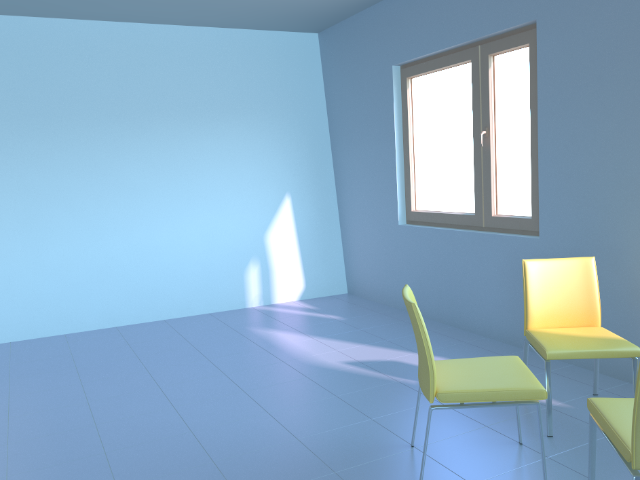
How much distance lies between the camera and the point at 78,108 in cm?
481

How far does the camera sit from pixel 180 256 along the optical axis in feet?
16.8

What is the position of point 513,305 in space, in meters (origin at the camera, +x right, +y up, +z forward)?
(1.23, -0.42, 3.84)

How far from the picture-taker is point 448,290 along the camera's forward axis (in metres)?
4.41

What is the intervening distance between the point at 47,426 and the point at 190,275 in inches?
89.9

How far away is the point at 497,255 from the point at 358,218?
178 centimetres

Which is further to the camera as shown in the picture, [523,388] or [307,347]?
[307,347]

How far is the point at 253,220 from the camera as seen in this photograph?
17.7ft

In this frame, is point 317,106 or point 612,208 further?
point 317,106

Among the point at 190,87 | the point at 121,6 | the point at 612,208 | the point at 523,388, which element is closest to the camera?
the point at 523,388

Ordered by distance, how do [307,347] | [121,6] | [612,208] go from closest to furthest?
[612,208] < [307,347] < [121,6]

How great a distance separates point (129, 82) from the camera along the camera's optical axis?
5.00 metres

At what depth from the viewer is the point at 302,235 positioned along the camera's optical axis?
5614 millimetres

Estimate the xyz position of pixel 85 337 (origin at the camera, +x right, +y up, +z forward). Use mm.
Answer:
(-1813, -756, 4654)

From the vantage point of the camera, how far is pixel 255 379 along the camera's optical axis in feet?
11.5

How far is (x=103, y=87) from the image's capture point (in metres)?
4.90

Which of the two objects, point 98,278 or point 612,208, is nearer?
point 612,208

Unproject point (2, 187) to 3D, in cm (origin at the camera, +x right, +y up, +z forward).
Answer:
(-240, 40, 454)

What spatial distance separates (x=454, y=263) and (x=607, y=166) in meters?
1.42

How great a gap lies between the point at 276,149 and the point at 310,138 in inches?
14.7

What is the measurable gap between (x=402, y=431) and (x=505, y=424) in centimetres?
47

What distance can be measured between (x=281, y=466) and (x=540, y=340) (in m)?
1.26

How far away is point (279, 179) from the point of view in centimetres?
554
